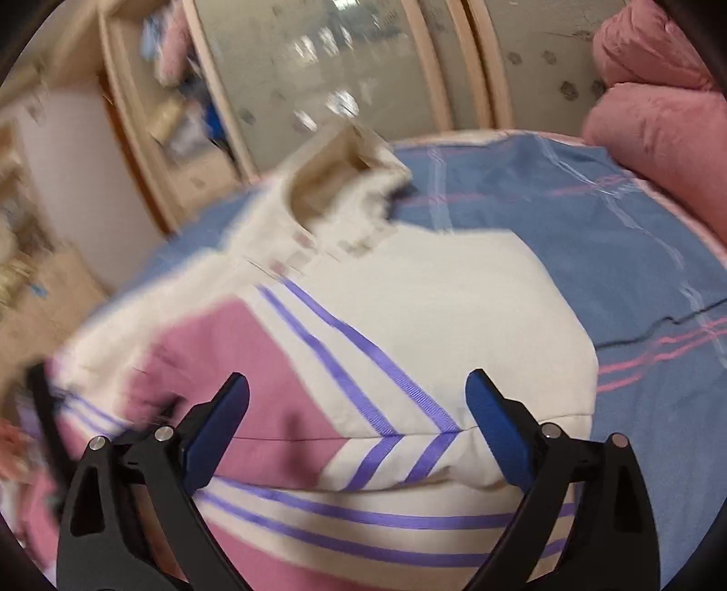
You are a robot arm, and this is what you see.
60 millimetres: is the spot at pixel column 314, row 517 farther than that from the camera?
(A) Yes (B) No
(A)
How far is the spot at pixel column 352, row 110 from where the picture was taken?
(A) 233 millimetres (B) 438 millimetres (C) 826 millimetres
(C)
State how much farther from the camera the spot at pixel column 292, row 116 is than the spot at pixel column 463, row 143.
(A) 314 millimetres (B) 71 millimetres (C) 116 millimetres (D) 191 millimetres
(D)
